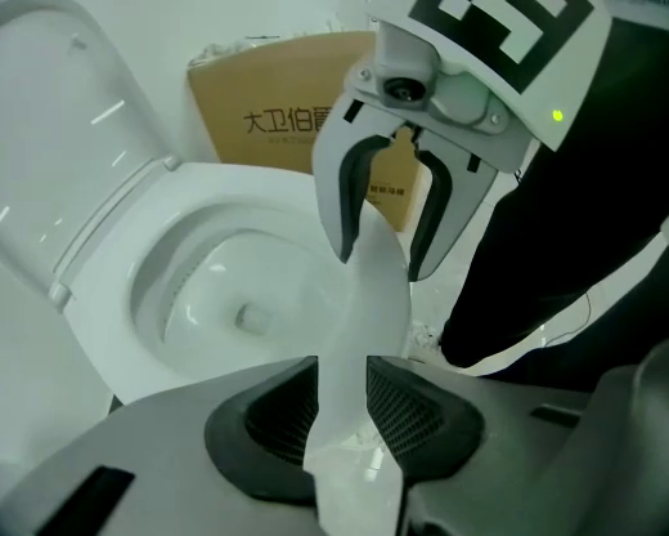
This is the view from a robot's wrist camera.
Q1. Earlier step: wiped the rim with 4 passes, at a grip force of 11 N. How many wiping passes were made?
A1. 4 passes

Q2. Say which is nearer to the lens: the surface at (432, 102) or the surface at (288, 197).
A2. the surface at (432, 102)

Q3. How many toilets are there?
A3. There is one toilet.

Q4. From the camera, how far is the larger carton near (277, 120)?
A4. about 51.4 cm

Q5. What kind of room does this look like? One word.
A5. Bathroom

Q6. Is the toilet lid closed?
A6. No, it's raised.

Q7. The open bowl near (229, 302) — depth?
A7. about 40.8 cm

